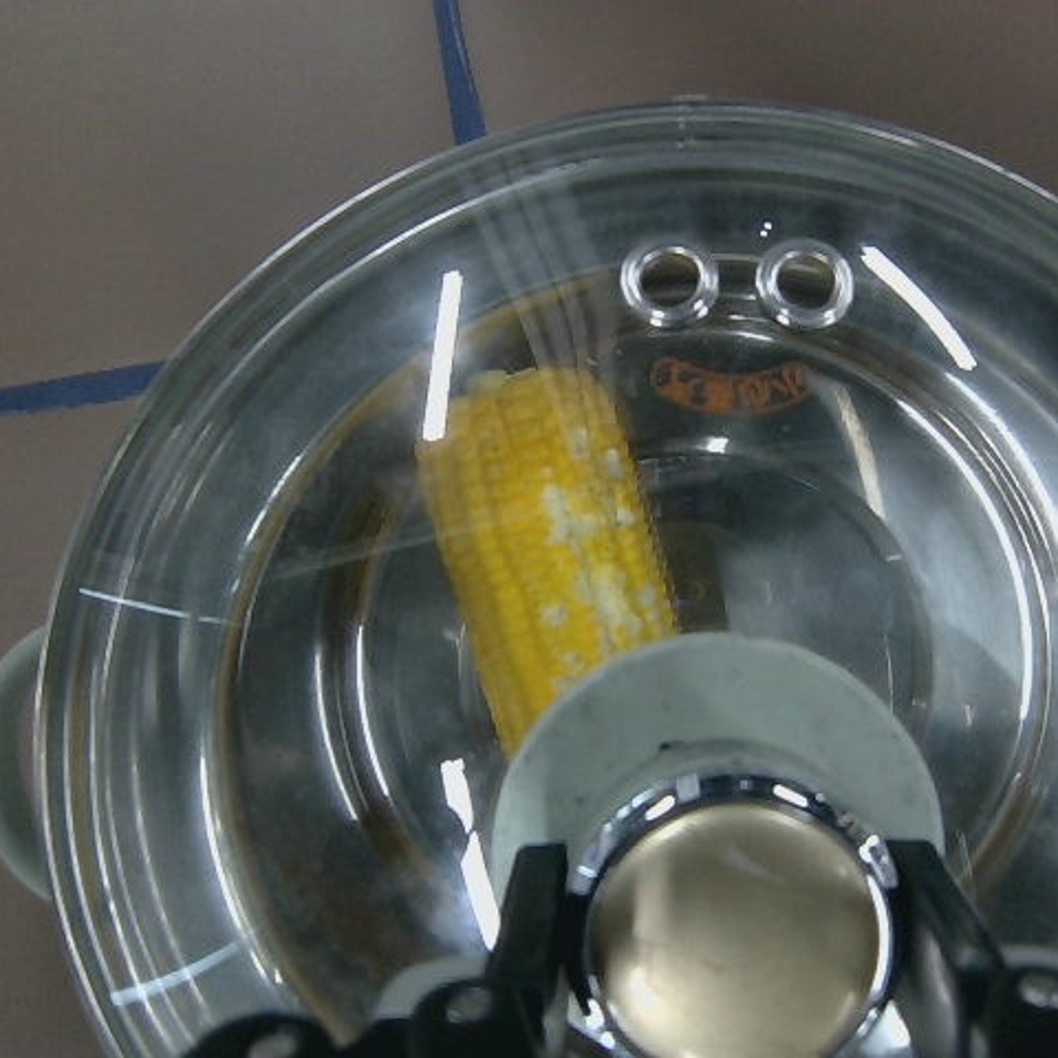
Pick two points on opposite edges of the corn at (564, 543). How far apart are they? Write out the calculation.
Actual span ≈ 4.8 cm
Edges: (452, 579), (648, 518)
Apparent span = √((648 − 452)² + (579 − 518)²) = 205 px
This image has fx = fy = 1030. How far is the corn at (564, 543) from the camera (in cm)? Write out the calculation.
Distance = focal length × actual span ÷ apparent span = 1030 × 4.8 ÷ 205 = 24.1 cm
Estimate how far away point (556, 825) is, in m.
0.15
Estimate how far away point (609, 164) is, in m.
0.19
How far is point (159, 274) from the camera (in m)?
0.33
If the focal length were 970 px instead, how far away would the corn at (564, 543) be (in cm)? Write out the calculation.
Distance = focal length × actual span ÷ apparent span = 970 × 4.8 ÷ 205 = 22.7 cm
